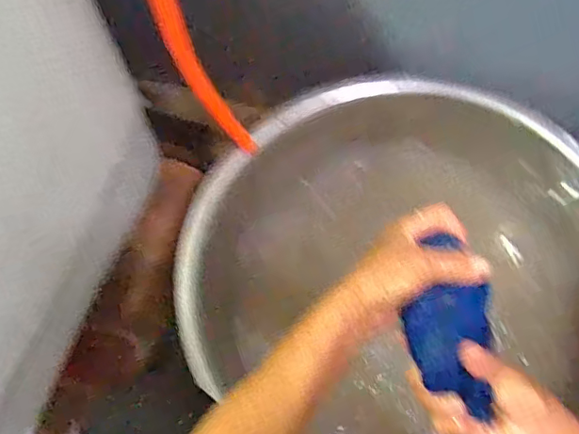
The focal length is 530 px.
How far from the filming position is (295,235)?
0.893 meters

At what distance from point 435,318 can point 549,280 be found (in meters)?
0.518

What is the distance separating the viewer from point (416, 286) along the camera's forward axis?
405 millimetres

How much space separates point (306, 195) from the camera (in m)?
0.891

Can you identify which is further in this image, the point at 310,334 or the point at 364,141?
the point at 364,141

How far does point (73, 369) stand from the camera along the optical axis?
0.822m

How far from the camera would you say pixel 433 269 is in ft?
1.336

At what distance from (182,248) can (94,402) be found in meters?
0.297

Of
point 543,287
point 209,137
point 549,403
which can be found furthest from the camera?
point 209,137

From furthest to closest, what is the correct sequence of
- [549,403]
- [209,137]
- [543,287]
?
[209,137] > [543,287] > [549,403]

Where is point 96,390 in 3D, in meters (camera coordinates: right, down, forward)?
(-0.299, 0.271, 0.834)

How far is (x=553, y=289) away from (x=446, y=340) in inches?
20.05

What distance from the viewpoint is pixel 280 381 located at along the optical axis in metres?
0.367

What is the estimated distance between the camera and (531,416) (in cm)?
38.1

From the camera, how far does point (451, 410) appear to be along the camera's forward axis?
0.402 metres

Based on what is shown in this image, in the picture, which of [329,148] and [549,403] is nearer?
[549,403]

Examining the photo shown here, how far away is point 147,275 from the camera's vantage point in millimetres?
888

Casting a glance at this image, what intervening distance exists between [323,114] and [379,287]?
0.512 metres

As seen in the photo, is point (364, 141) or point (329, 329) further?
point (364, 141)

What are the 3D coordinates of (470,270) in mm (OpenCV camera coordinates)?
(145, 43, 412)

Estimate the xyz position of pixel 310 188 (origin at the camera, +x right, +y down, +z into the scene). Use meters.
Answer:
(0.036, -0.046, 0.890)

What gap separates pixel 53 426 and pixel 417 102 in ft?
2.484

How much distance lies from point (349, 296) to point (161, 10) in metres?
0.403
